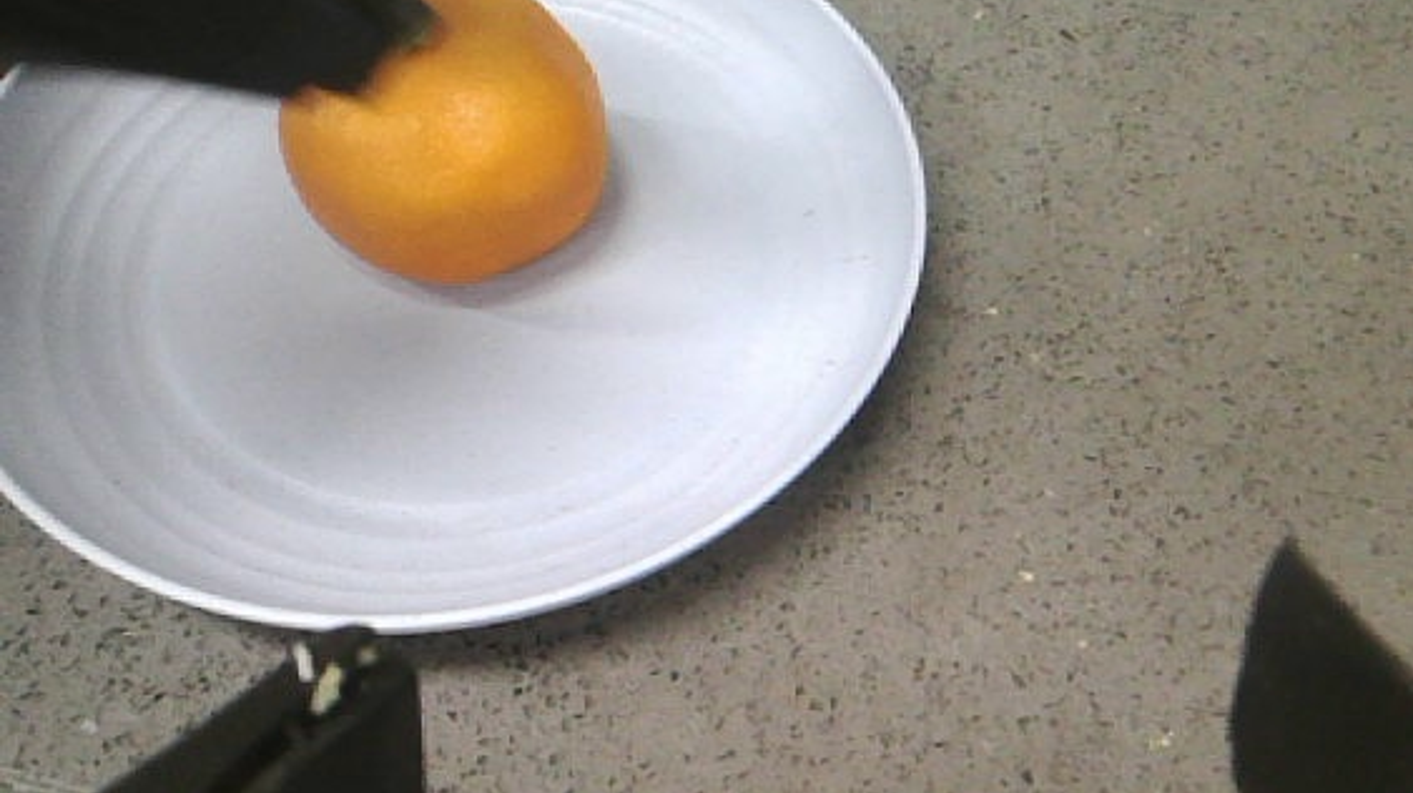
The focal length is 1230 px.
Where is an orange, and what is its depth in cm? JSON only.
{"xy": [455, 144], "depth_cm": 26.7}
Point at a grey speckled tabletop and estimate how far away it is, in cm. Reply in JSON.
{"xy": [1205, 294], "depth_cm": 32.5}
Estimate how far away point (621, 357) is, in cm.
30.0
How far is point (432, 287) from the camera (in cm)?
31.0
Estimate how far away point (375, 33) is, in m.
0.21
